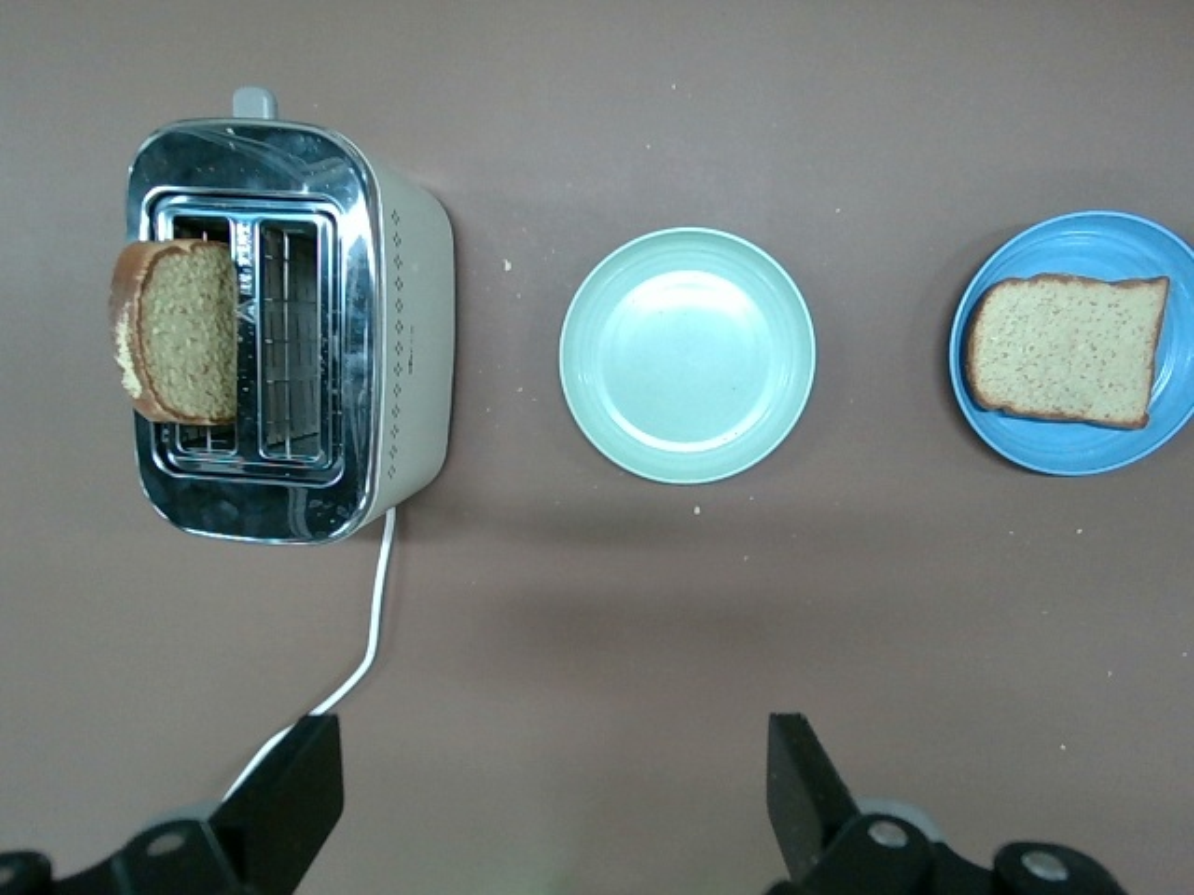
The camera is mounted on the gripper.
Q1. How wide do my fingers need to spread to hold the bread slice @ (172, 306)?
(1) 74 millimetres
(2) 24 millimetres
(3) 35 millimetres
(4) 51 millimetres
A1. (1) 74 millimetres

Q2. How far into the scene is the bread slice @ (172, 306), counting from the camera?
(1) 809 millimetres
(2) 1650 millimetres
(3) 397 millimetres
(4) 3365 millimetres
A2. (3) 397 millimetres

